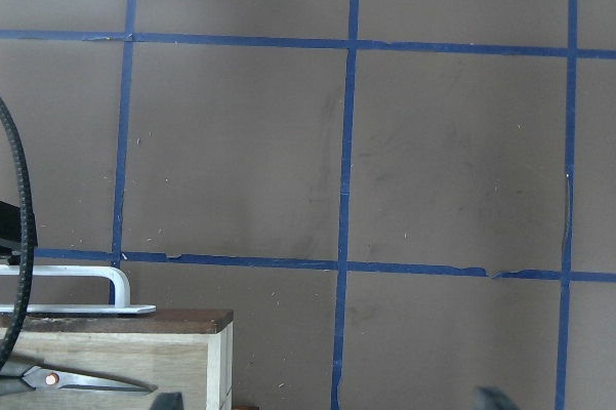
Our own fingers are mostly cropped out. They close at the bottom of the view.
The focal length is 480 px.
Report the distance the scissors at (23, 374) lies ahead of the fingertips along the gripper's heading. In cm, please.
20.1
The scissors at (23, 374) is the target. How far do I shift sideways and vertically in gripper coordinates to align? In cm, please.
left by 22.2, down by 7.6
